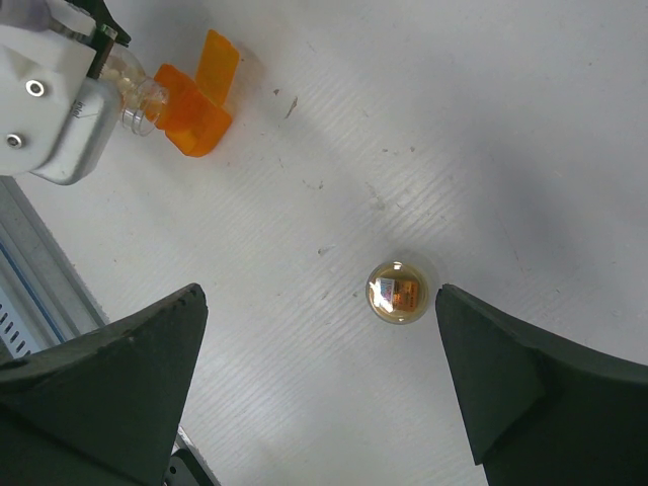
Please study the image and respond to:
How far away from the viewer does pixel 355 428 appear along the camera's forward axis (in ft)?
0.871

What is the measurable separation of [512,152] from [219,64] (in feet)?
0.603

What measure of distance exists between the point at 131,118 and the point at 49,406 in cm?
22.8

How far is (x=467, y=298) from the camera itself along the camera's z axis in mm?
125

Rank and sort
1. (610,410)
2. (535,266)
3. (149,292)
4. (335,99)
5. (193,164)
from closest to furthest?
(610,410), (535,266), (335,99), (193,164), (149,292)

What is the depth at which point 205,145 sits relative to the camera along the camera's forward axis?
273mm

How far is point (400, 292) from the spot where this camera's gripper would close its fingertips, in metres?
0.097

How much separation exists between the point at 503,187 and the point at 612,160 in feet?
0.179

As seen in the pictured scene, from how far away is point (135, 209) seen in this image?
31.3 cm

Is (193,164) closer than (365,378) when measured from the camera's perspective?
No

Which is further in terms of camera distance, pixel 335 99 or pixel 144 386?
pixel 335 99

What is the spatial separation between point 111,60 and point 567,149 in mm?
270

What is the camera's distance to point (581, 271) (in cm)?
21.5

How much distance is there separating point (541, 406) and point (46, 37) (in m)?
0.173

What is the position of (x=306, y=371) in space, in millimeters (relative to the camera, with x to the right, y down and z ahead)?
(-13, 87, 274)

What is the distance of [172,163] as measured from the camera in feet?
0.977

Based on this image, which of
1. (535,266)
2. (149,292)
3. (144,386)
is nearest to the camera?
(144,386)

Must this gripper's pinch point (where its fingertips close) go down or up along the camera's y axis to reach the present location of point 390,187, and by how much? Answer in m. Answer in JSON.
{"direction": "up", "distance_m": 0.054}

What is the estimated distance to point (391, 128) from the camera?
24.4cm

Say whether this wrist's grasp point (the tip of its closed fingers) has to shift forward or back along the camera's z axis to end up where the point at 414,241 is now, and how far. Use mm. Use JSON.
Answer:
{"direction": "forward", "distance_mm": 95}

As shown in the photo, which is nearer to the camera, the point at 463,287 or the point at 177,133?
the point at 463,287

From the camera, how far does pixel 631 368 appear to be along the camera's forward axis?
2.84 inches

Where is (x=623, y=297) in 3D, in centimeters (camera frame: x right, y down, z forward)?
(16.0, 2.8, 21.0)

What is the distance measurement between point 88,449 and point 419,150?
21.7cm

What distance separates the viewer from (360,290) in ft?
0.844

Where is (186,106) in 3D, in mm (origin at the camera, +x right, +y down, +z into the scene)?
(-94, -94, 265)

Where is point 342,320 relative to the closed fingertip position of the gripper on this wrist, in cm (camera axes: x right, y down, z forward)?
(1.3, 3.2, 11.4)
